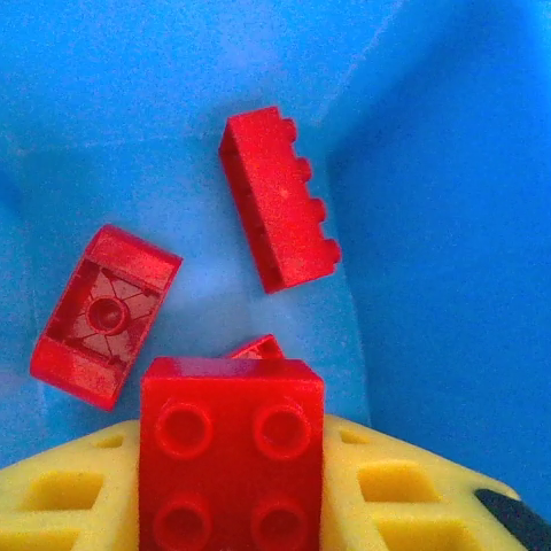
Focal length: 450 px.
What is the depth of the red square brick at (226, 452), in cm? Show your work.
Physical size: about 2.9 cm
Edge pixels: (140, 452), (323, 452)
Size in pixels = 323 - 140 = 183 px
Distance from the camera = focal length * physical size / size in pixels = 450 * 2.9 / 183 = 7.1 cm
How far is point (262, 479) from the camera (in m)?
0.069
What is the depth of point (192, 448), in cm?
6.8
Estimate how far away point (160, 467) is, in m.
0.070
